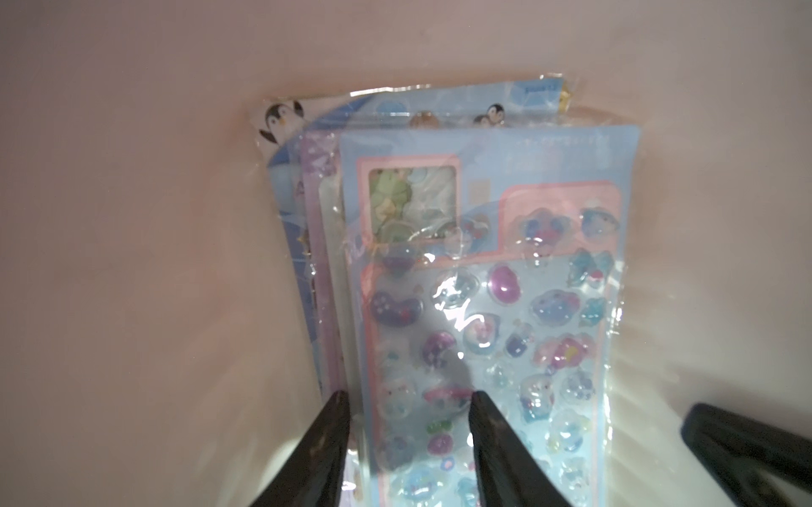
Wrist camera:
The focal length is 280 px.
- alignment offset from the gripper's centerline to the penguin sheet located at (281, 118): 2 in left and 3 in up
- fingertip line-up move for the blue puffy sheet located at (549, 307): 2 in right and 1 in up
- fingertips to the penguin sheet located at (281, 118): 4 in
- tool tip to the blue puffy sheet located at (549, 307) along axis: 1 in
